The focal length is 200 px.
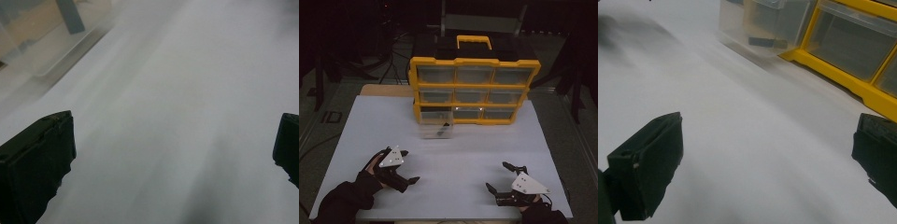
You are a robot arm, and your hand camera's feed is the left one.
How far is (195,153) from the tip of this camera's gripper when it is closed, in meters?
0.049

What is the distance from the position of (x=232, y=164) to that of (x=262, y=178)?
0.84 inches

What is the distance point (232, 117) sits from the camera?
16.8cm

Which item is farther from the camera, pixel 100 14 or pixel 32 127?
pixel 100 14

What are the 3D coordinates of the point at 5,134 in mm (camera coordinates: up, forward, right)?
(-18, 167, -116)

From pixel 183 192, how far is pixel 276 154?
69mm

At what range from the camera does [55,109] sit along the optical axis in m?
0.179

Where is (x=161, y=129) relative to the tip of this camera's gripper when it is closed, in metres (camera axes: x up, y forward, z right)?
(-0.006, 0.051, -0.003)

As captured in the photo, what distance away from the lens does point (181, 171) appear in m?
0.143

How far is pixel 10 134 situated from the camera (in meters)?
0.166

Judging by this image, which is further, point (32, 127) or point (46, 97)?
point (46, 97)

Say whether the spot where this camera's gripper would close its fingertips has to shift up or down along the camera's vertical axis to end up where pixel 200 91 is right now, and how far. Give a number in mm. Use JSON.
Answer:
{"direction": "up", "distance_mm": 27}

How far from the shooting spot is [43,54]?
166 mm

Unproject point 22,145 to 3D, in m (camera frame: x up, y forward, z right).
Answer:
(-0.010, 0.064, -0.039)

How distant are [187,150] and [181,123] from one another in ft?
0.079

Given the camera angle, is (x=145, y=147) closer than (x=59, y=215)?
No

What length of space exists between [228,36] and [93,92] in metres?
0.162

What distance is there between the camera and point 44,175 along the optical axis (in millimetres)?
69

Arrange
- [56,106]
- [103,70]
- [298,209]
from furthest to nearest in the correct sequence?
1. [103,70]
2. [56,106]
3. [298,209]

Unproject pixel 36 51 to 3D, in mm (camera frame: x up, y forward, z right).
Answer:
(47, 160, -89)

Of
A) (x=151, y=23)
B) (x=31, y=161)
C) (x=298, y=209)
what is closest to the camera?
(x=31, y=161)

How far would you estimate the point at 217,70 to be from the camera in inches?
7.83

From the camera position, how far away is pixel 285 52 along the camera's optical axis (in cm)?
21.1

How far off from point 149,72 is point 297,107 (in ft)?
0.447

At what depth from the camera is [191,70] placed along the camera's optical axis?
200 mm

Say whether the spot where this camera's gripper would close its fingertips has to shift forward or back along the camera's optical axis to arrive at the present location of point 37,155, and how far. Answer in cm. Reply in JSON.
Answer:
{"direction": "back", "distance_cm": 4.7}

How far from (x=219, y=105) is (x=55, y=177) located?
14.2 cm
